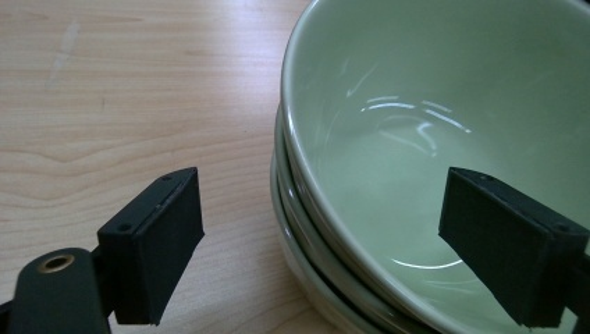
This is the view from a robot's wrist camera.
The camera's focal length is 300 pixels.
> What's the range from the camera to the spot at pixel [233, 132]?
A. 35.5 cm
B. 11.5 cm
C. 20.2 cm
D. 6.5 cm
C. 20.2 cm
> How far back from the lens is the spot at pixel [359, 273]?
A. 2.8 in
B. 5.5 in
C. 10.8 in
A. 2.8 in
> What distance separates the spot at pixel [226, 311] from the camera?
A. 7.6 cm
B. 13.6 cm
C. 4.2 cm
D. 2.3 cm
B. 13.6 cm
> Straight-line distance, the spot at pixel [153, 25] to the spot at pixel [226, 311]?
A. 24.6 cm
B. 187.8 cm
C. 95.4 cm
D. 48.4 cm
A. 24.6 cm
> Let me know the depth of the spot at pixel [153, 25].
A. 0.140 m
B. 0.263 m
B. 0.263 m
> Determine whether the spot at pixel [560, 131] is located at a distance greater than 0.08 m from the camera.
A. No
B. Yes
B. Yes
